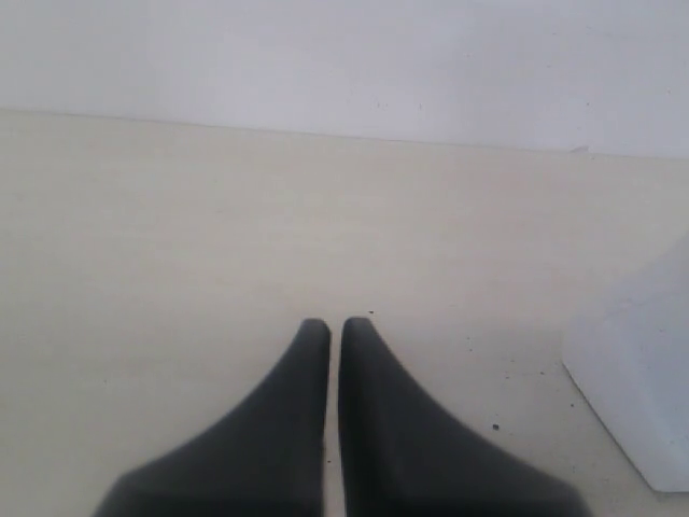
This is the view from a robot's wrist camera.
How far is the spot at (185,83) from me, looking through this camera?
Estimated at 643 millimeters.
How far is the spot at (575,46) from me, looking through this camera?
Estimated at 624 millimeters.
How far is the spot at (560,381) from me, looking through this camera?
Estimated at 361 millimeters.
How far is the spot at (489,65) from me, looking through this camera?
Estimated at 635 millimeters.
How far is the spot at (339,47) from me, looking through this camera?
Estimated at 620 millimeters.
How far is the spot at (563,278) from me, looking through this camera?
Estimated at 464 millimeters.
